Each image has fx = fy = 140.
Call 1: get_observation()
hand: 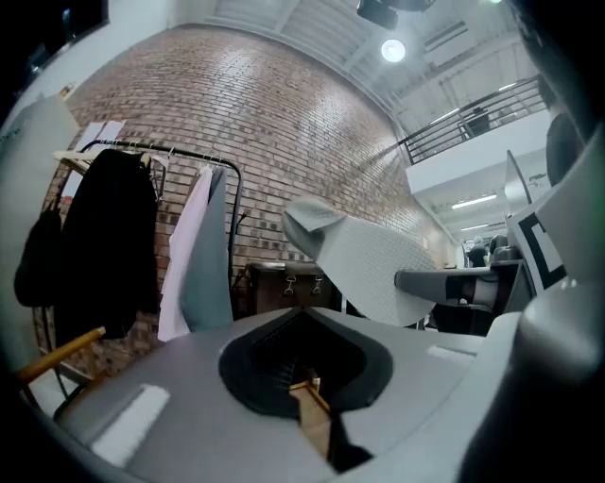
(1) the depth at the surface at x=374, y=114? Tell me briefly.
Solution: Estimated at 246.5 cm.
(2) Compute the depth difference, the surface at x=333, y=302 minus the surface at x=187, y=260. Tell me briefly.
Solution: That's about 23.4 cm.
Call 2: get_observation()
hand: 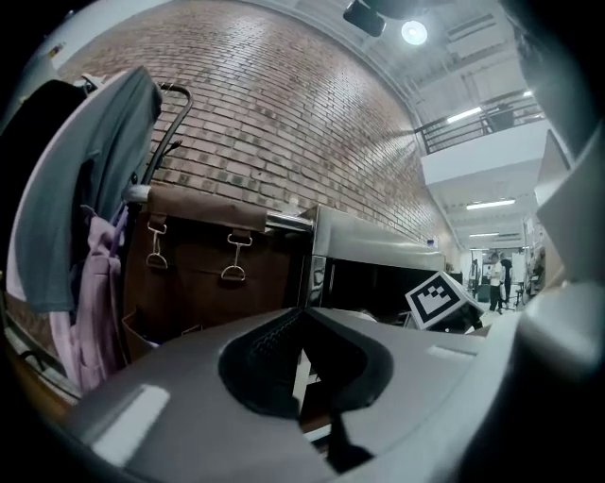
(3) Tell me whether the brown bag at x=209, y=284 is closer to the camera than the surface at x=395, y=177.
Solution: yep
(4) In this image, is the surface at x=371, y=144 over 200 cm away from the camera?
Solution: nope
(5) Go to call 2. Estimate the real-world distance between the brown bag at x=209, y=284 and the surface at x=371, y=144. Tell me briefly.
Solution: The distance is about 160.9 cm.
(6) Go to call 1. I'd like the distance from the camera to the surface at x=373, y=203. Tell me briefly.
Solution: 155.4 cm, roughly.
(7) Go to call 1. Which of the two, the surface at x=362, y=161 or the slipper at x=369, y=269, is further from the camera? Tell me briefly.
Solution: That's the surface at x=362, y=161.
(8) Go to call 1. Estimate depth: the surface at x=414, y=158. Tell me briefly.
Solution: 275.1 cm or so.
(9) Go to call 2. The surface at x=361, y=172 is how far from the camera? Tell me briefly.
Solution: Its depth is about 101.7 cm.
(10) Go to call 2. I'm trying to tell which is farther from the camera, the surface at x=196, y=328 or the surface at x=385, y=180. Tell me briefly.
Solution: The surface at x=385, y=180 is farther.
